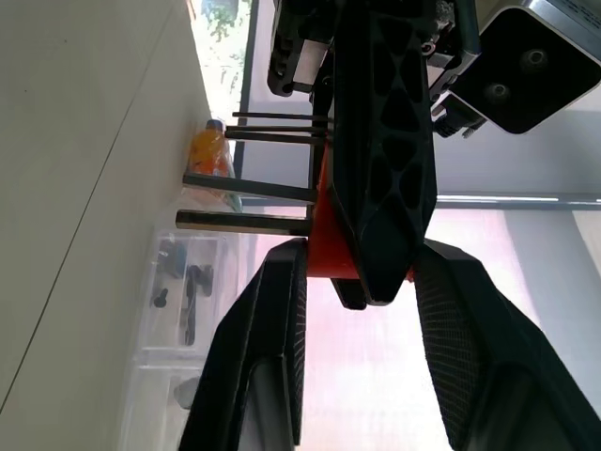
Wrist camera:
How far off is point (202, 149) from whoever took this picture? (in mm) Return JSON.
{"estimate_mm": 580}
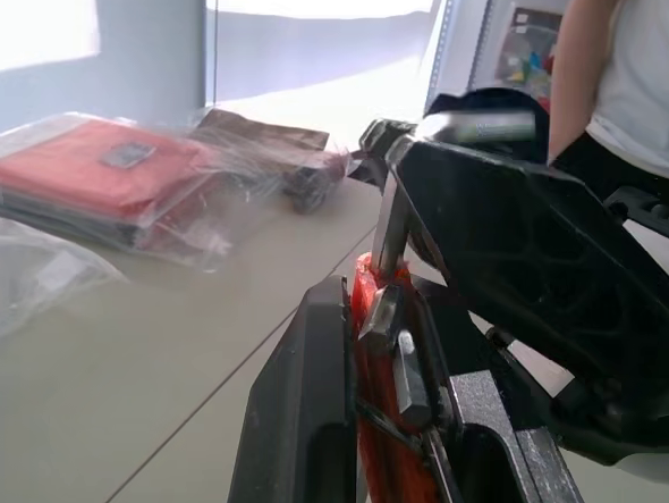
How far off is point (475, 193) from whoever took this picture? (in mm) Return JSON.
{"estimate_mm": 72}
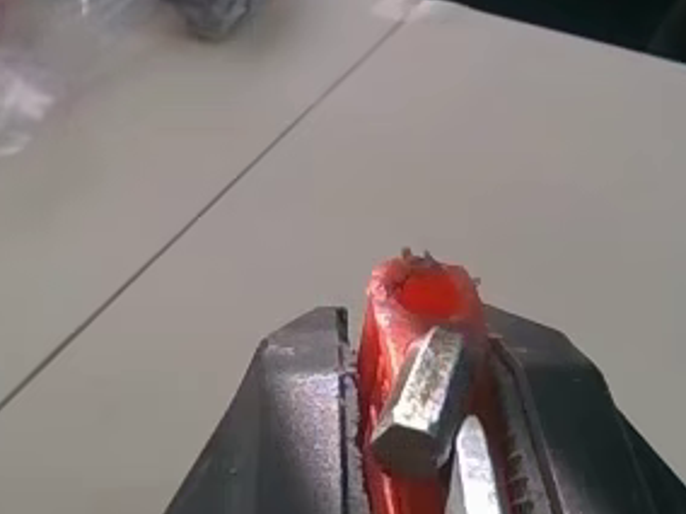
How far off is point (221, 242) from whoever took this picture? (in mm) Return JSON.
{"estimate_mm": 425}
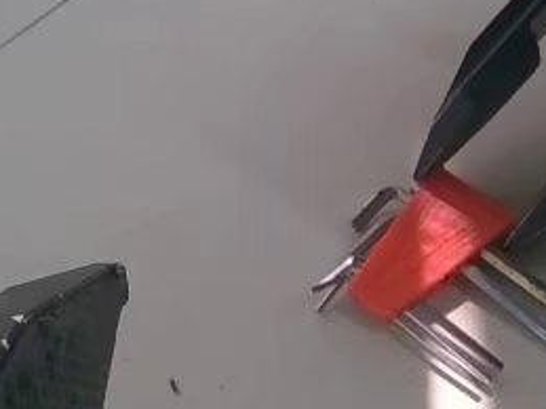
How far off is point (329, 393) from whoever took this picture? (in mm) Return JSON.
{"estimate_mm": 216}
